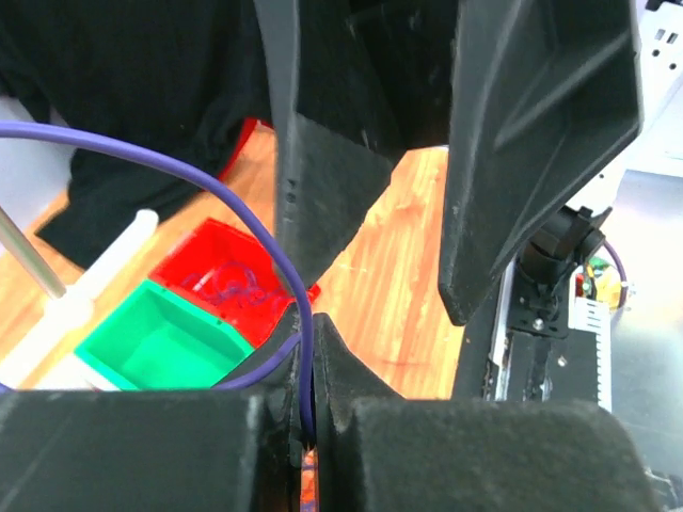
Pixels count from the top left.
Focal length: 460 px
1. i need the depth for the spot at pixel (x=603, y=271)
62.7 cm.
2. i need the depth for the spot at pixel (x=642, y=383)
53.9 cm.
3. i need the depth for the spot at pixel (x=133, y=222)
69.1 cm.
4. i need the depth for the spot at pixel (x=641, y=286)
62.1 cm.
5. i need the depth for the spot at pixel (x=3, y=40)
58.1 cm.
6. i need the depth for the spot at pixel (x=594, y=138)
12.5 cm.
